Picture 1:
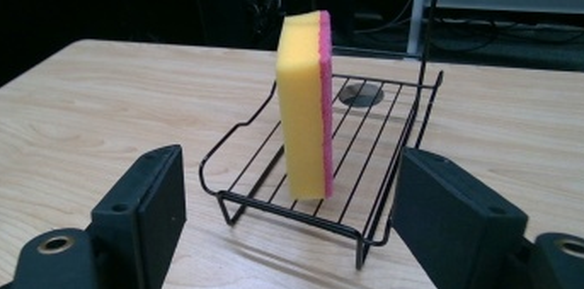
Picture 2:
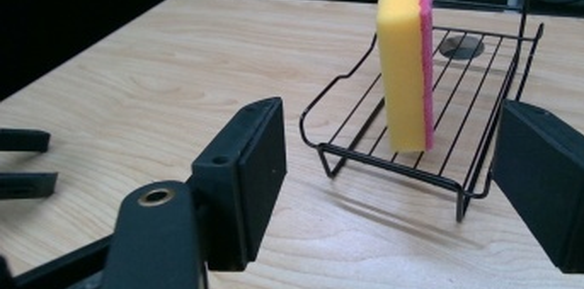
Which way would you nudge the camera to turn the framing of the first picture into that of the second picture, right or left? Left.
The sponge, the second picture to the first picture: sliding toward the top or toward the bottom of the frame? Toward the bottom.
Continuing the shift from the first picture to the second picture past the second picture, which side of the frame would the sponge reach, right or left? Right.
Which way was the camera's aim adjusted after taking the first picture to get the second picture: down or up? Down.
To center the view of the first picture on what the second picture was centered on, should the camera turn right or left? Left.
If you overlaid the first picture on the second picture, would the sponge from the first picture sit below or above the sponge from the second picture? Below.
